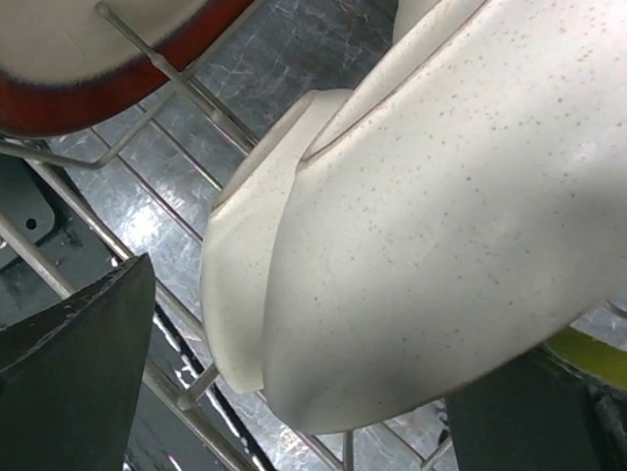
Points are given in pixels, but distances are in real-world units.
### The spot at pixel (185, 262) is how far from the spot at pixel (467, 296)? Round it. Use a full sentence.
From the spot at pixel (467, 296) to the spot at pixel (185, 262) it is 25 centimetres.

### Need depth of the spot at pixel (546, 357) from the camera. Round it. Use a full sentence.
Seen from the camera, the spot at pixel (546, 357) lies at a depth of 9 centimetres.

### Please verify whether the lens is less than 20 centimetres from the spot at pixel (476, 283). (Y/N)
Y

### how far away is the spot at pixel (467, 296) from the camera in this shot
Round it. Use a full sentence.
The camera sees the spot at pixel (467, 296) at a depth of 9 centimetres.

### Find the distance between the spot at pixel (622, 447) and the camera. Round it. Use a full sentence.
Relative to the camera, the spot at pixel (622, 447) sits at a depth of 6 centimetres.

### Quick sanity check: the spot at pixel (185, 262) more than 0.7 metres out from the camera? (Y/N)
N

